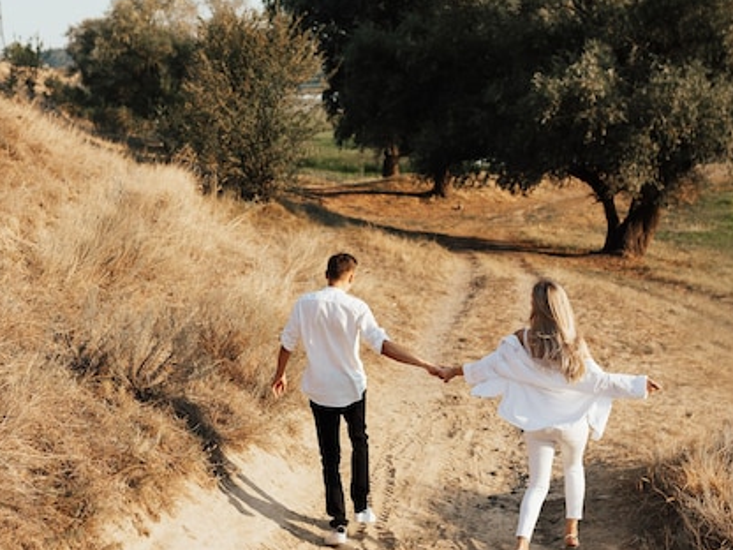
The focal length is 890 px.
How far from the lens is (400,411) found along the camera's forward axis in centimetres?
988

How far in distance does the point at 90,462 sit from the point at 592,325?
10160 mm

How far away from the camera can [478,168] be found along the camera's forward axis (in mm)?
23911

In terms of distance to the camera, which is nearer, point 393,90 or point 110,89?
point 393,90

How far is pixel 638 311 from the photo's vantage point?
15931mm

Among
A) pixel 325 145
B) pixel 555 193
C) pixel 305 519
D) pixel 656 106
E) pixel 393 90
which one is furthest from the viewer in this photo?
pixel 325 145

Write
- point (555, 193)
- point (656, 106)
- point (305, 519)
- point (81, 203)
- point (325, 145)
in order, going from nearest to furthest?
point (305, 519)
point (81, 203)
point (656, 106)
point (555, 193)
point (325, 145)

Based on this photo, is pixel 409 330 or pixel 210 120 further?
pixel 210 120

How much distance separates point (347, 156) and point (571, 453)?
44048mm

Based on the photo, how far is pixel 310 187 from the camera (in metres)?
35.0

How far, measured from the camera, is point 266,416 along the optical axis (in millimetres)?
7952

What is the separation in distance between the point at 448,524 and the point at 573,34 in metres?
16.5

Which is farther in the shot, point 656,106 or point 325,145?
point 325,145

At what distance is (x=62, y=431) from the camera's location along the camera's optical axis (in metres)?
6.05

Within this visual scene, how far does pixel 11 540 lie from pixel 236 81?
15.7 m

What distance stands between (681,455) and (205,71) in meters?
14.6

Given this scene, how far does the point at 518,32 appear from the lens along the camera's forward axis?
21.3 meters

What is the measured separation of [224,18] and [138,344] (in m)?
14.2

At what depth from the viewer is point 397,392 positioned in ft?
34.5

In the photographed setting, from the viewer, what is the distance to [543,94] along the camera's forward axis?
1874 cm

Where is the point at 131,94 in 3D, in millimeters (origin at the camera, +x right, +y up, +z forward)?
(-9721, 7496, 37250)

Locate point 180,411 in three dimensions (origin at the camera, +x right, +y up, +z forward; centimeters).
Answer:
(-149, -110, 731)

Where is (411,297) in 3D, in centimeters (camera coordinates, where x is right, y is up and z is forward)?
(78, -38, 1538)
